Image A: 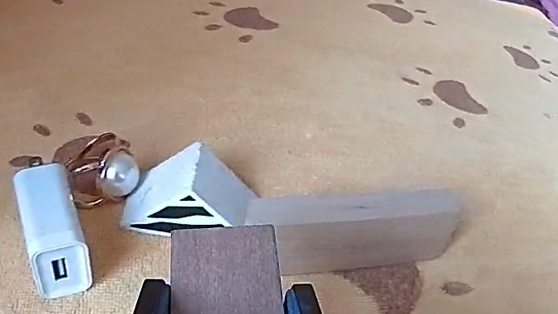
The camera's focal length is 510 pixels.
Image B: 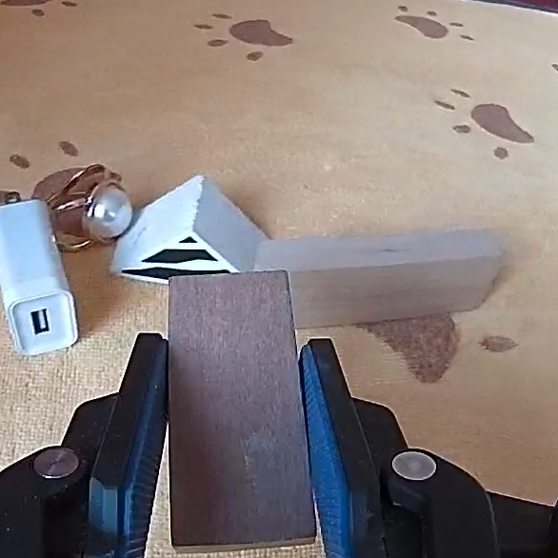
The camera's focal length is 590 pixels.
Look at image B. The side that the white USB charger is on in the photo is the left.
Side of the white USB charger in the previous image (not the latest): left.
